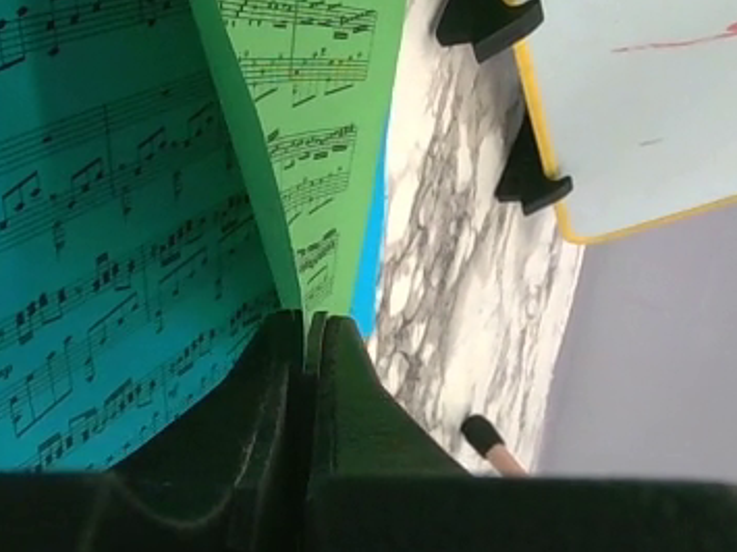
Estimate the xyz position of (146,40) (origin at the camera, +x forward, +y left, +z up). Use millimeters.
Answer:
(185, 51, 55)

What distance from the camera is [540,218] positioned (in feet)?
1.807

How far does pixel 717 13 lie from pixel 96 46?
27.5cm

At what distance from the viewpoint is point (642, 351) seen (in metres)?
0.747

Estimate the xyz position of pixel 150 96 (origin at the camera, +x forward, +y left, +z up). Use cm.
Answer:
(19.1, 5.2, 4.3)

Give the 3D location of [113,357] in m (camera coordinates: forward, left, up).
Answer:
(0.210, 0.066, -0.021)

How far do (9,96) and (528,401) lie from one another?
59.3cm

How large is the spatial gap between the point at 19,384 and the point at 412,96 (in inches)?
7.51

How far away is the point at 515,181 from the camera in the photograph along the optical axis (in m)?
0.443

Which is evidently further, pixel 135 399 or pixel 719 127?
pixel 719 127

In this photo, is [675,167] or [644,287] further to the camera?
[644,287]

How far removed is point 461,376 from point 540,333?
180 millimetres

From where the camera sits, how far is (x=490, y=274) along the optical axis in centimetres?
48.9

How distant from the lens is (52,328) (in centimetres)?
18.8

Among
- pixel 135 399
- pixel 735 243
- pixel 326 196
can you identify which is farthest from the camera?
pixel 735 243

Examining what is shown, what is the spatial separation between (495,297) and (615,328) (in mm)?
288

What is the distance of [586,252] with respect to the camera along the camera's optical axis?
73.8cm

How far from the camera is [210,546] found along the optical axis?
0.045 m

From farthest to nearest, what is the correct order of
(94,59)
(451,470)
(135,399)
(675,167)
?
(675,167) → (135,399) → (94,59) → (451,470)

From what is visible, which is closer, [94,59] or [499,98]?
[94,59]

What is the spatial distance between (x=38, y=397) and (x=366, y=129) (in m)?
0.137

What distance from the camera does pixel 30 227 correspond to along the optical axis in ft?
0.564

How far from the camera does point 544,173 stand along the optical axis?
1.436 feet
